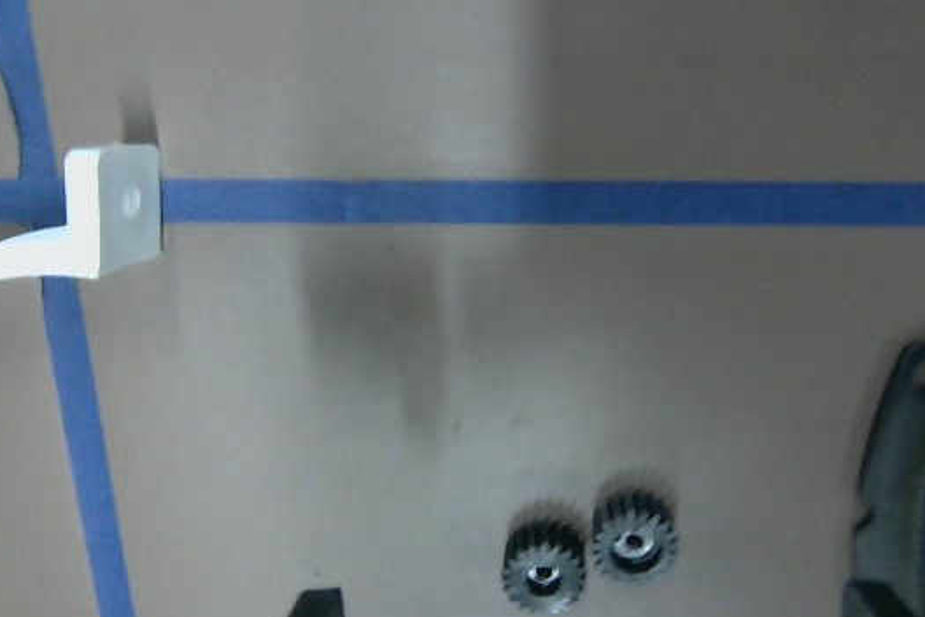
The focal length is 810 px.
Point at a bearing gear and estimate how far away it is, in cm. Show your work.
Pixel: (542, 574)
Opposite edges: (543, 521), (543, 612)
Apparent size = 612 − 521 = 91 px
Real size ≈ 2.4 cm
Depth = focal length × real size ÷ apparent size = 810 × 2.4 ÷ 91 = 21.4 cm
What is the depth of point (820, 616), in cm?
22.1
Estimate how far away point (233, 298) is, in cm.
19.5
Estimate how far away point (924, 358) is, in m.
0.19
